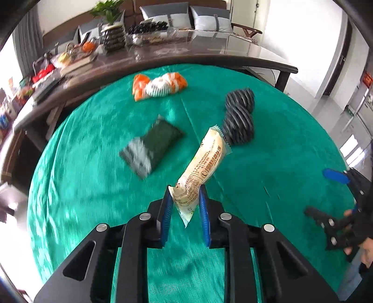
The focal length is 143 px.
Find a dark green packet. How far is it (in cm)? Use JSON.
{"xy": [152, 144], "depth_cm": 17.3}
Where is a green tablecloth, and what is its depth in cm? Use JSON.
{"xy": [93, 186], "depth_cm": 15.0}
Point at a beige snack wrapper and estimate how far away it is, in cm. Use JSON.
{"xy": [205, 160], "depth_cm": 12.5}
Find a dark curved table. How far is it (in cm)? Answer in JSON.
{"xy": [186, 55], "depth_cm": 34.0}
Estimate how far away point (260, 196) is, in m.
0.15
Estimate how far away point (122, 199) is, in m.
0.14
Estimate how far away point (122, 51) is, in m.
0.41
